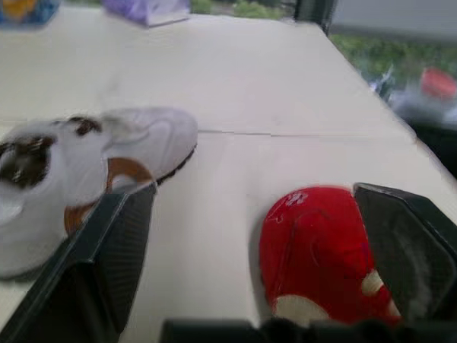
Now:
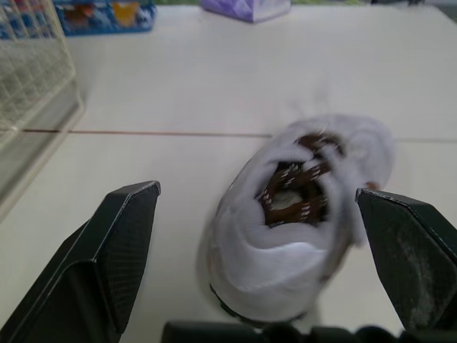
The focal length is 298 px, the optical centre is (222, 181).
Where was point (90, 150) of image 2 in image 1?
out of view
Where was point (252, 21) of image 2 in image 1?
[148, 25]
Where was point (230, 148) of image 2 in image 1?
hidden
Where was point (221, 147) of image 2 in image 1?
hidden
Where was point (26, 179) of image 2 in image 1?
out of view
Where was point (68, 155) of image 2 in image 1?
out of view
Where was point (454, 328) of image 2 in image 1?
on the gripper
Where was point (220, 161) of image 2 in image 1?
hidden
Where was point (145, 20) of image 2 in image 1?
[42, 17]
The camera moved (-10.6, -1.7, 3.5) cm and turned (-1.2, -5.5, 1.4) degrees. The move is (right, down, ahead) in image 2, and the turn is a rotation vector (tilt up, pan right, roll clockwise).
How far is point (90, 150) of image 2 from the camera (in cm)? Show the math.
Same point in image 1: out of view, so can't triangulate
Estimated depth ≈ 19.9 cm
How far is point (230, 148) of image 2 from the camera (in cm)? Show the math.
Same point in image 1: hidden, so can't triangulate
Estimated depth ≈ 19.3 cm
